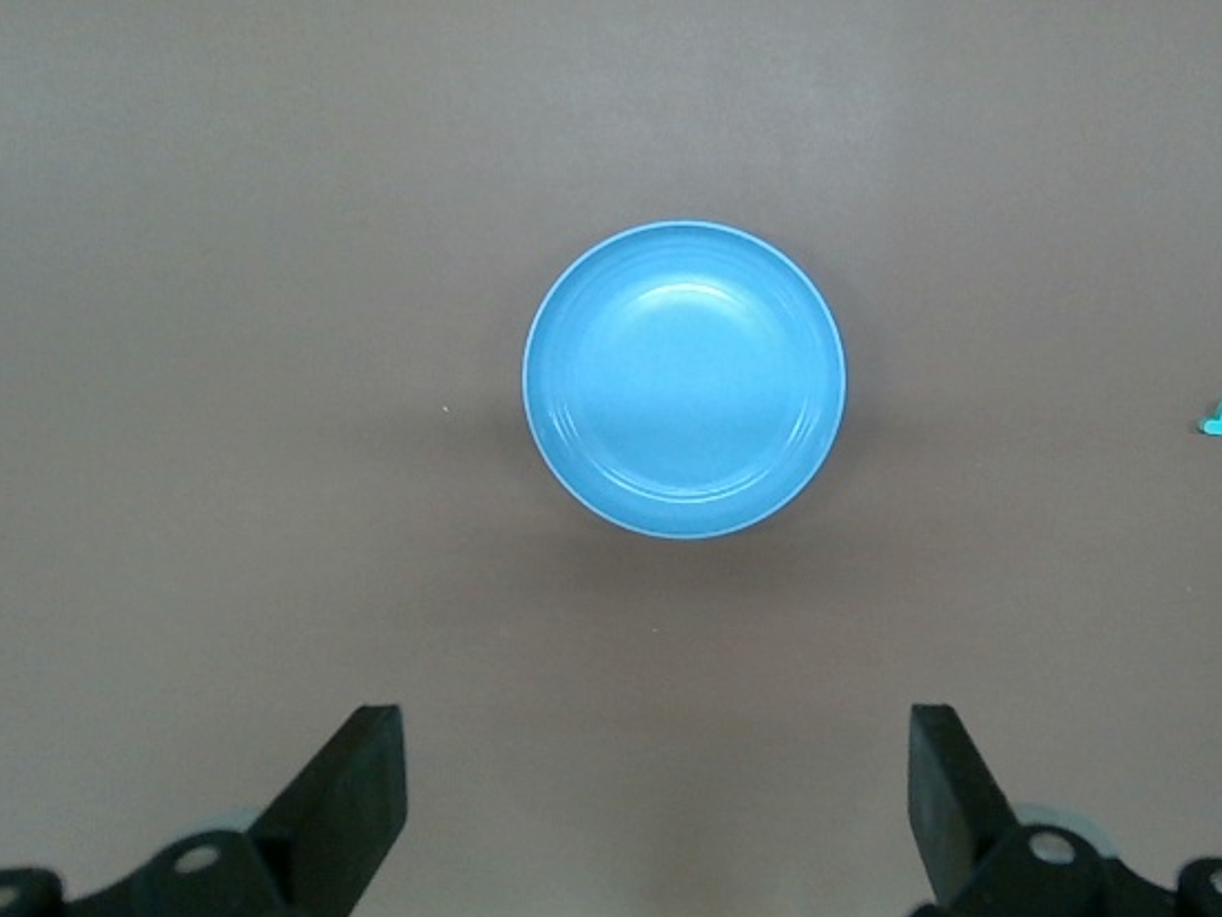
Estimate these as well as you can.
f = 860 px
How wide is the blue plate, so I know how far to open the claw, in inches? 7.8
